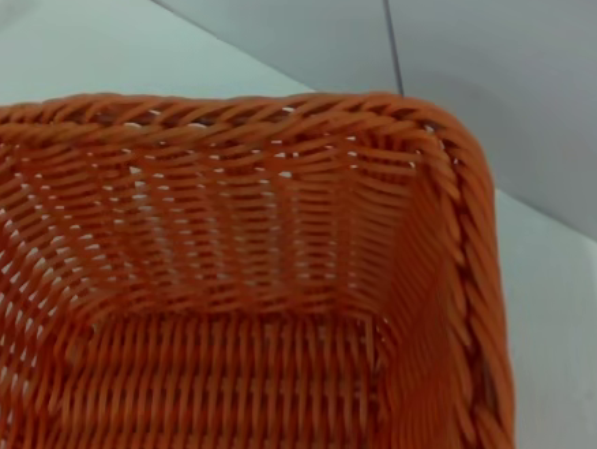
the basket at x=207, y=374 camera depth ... 317 mm
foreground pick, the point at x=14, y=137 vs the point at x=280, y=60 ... the point at x=14, y=137
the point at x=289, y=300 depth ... 325 mm
